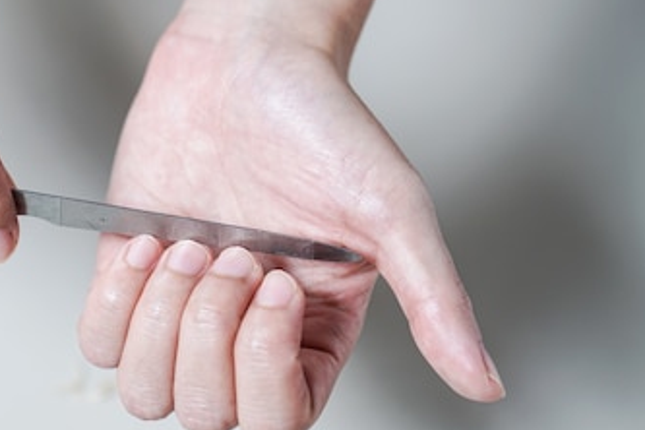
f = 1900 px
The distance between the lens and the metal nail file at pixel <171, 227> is 45.4 centimeters.
